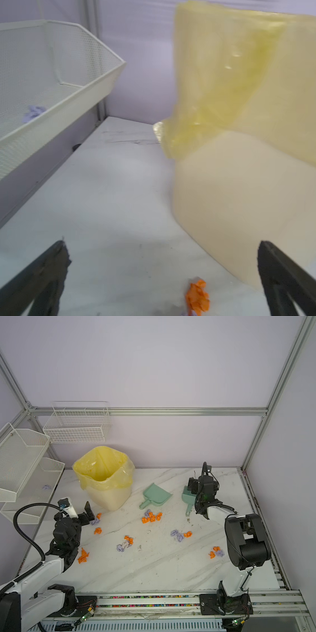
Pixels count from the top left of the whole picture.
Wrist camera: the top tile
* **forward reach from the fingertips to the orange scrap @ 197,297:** 6.4 cm.
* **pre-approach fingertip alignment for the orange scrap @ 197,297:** 4.0 cm right, 16.4 cm down.
